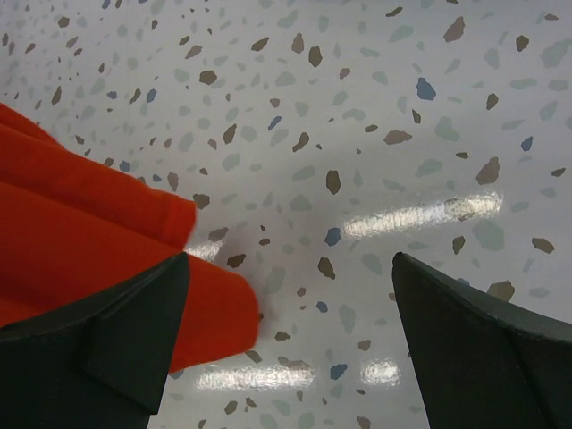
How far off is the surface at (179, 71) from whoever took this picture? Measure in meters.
about 0.368 meters

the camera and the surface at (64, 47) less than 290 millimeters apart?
no

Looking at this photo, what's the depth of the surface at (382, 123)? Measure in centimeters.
about 28.6 centimeters

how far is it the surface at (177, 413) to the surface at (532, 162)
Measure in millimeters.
about 350 millimeters

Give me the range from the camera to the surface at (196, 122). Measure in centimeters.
about 35.0 centimeters

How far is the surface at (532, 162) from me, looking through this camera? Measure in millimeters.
about 246 millimeters

